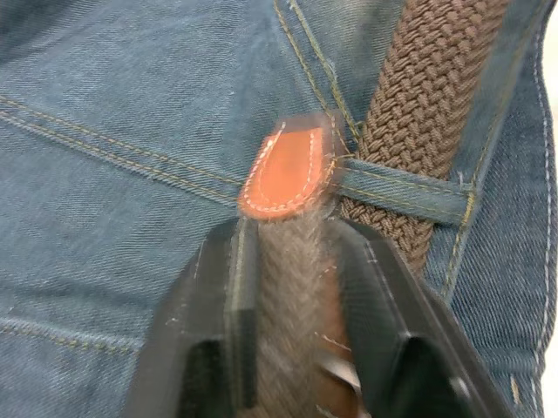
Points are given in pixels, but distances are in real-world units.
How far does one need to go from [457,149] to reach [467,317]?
5.4 centimetres

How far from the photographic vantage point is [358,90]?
134mm

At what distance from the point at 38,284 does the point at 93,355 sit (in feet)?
0.12

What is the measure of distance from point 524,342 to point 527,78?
0.10 meters

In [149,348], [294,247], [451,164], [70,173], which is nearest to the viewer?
[149,348]

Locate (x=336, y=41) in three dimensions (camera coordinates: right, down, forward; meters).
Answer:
(0.024, -0.071, 0.143)

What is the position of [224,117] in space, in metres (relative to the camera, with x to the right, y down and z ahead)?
(-0.024, -0.041, 0.150)

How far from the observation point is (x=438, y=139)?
109 mm

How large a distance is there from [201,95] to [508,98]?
4.94 inches

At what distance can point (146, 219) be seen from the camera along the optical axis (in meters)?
0.14

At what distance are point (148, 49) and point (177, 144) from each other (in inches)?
2.37

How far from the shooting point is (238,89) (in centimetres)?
15.4

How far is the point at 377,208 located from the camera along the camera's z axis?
0.11m

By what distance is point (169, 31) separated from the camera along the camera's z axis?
0.565 ft

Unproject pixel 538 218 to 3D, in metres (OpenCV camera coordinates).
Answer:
(0.085, 0.003, 0.110)

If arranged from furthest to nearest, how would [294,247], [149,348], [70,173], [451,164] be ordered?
[70,173] → [451,164] → [294,247] → [149,348]

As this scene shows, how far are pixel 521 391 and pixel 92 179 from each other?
0.560 ft

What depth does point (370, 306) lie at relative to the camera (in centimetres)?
6.6

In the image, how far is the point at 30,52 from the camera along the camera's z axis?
0.17 meters

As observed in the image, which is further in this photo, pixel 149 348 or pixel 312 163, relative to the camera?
pixel 312 163

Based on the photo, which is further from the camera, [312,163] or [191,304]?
[312,163]

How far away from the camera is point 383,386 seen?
0.203ft

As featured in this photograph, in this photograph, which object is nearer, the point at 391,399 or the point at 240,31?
the point at 391,399
